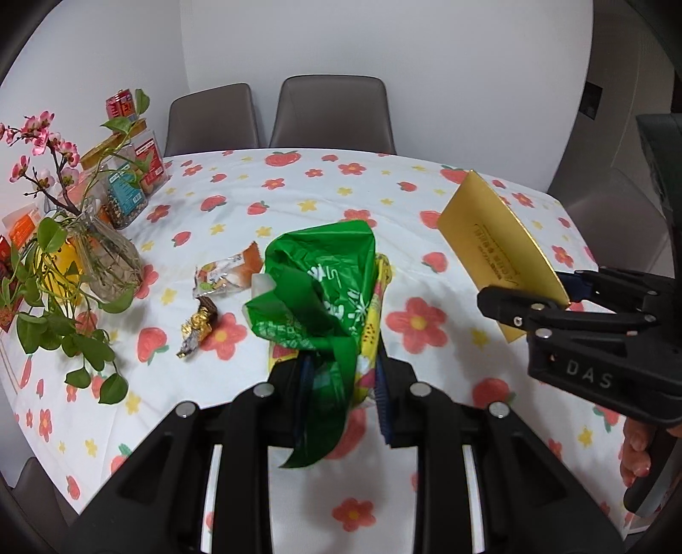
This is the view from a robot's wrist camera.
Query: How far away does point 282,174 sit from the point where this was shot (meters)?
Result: 0.472 meters
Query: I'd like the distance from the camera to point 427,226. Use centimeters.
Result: 37.3 centimeters
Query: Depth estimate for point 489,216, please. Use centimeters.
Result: 13.2 centimeters
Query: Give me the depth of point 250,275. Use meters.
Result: 0.284 meters
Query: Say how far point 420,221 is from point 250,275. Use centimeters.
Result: 25.5 centimeters
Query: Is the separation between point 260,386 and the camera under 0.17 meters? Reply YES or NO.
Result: YES
